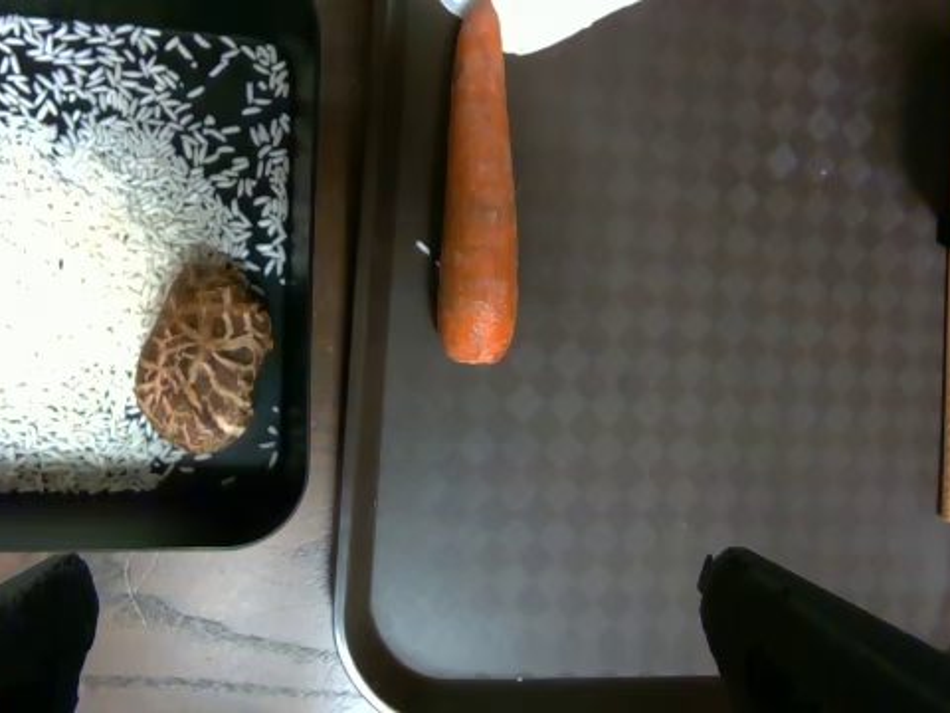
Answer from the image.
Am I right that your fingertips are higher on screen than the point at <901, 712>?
yes
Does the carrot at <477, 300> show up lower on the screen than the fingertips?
no
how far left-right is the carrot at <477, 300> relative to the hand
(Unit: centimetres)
right by 2.7
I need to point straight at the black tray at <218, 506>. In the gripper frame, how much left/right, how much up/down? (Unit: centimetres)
left by 6.6 and down by 7.9
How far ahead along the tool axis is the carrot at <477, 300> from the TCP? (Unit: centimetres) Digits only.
13.9
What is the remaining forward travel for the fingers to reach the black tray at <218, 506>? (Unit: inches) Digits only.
4.5
